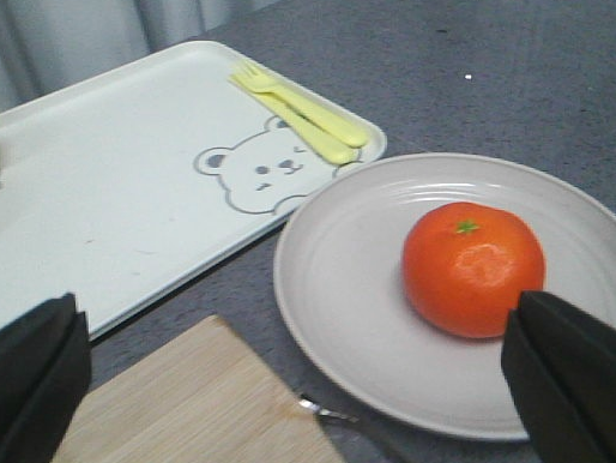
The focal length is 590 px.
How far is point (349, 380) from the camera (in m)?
0.269
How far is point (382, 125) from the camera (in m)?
0.469
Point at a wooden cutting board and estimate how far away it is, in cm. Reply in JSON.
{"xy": [195, 428], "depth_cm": 26.7}
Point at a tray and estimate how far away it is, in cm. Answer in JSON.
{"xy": [119, 186], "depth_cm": 42.7}
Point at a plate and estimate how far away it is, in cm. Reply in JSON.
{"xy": [435, 380], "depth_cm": 28.5}
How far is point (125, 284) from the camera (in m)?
0.352
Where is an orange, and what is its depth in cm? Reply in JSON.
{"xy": [470, 254], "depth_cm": 27.5}
